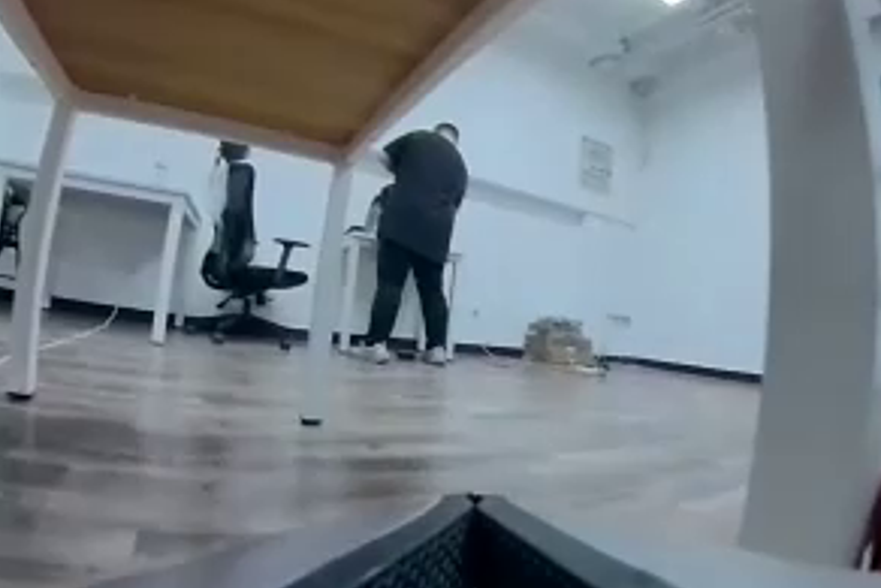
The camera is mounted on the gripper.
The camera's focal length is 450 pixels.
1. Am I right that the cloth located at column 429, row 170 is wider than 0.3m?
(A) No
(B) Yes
B
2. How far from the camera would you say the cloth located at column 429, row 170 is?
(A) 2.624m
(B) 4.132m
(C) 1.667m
A
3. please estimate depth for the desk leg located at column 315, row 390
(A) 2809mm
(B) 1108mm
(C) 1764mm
B
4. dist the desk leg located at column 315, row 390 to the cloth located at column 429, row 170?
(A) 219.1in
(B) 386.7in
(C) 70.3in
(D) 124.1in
C
